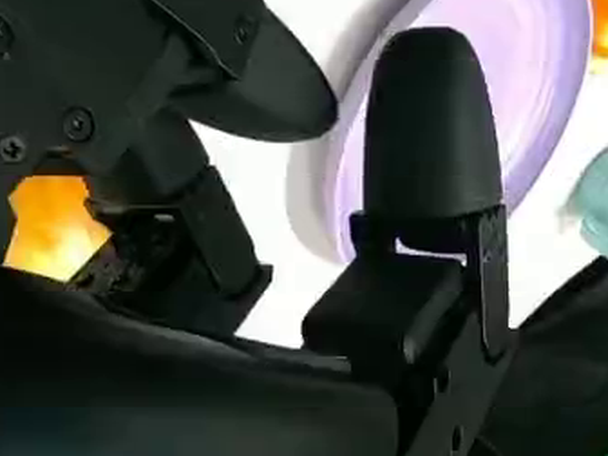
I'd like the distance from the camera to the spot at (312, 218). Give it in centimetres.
35.0
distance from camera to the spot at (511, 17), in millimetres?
358
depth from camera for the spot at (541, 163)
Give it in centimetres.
42.6
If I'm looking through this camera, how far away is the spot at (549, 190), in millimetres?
520
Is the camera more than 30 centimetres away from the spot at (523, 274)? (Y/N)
Y
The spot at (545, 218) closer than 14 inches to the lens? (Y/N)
N
